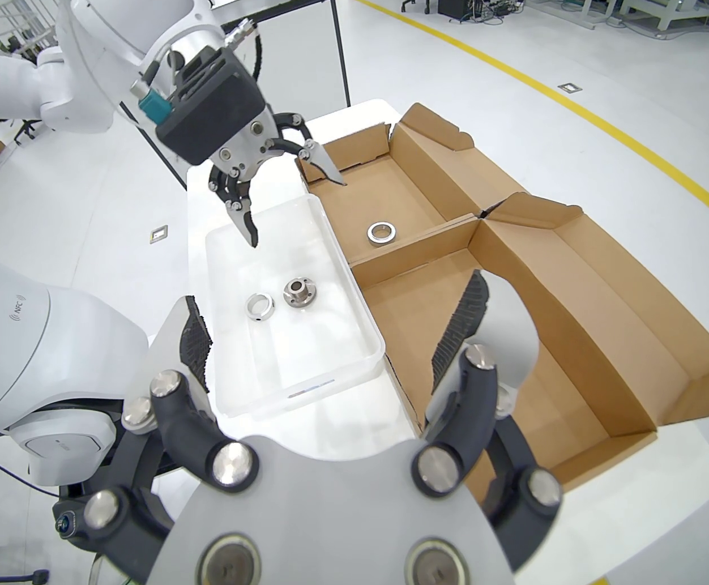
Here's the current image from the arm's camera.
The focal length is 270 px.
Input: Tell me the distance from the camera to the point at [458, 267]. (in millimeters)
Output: ~445 mm
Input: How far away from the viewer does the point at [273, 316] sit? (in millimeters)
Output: ~446 mm
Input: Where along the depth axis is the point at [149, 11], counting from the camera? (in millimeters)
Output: ~190 mm
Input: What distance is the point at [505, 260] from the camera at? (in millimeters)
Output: ~390 mm
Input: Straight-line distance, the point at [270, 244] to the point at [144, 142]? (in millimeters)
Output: ~2751 mm
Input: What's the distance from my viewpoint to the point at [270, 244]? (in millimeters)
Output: ~501 mm
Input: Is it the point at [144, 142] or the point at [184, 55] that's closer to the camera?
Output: the point at [184, 55]
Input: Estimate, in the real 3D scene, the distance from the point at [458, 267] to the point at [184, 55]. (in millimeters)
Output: ~421 mm
